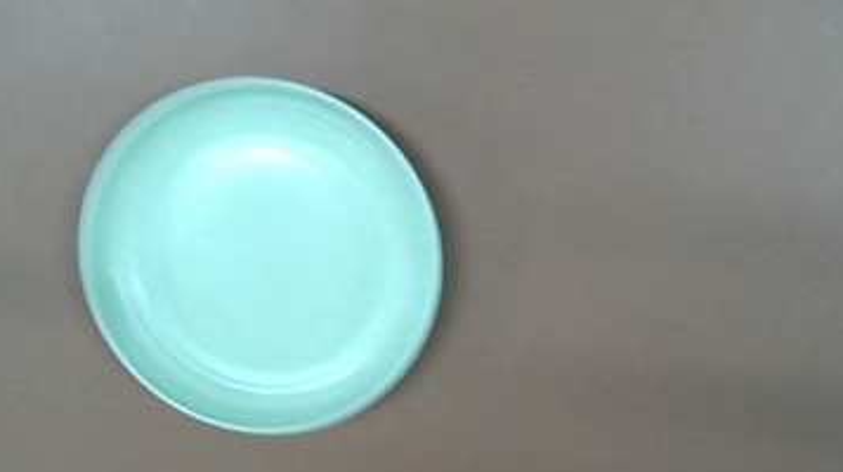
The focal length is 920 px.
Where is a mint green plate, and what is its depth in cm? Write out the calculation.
Position in the image: (260, 256)
Endpoints: (79, 257), (442, 257)
Size in pixels = 442 - 79 = 363 px
True size ≈ 20.1 cm
Distance = focal length × true size / size in pixels = 920 × 20.1 / 363 = 50.9 cm
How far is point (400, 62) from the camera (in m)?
0.51
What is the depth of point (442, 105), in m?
0.51
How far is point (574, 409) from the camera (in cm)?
55.4
